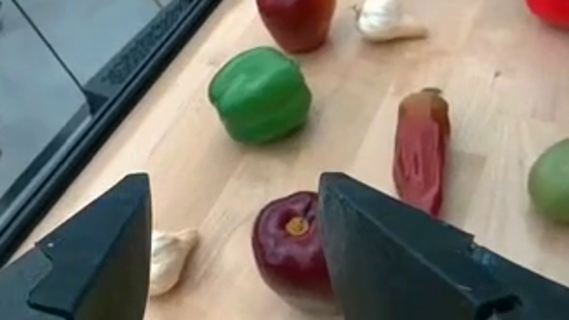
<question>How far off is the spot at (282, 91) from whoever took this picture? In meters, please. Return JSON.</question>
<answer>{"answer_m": 0.485}</answer>
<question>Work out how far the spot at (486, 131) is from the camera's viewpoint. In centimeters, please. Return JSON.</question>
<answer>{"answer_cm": 48.1}</answer>
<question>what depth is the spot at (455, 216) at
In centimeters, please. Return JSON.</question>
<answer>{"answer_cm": 43.6}</answer>
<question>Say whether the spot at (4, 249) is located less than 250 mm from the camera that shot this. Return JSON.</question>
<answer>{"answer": false}</answer>
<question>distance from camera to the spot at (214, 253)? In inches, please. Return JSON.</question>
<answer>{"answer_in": 18.0}</answer>
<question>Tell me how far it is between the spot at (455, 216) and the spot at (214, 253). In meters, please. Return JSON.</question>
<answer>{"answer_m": 0.181}</answer>
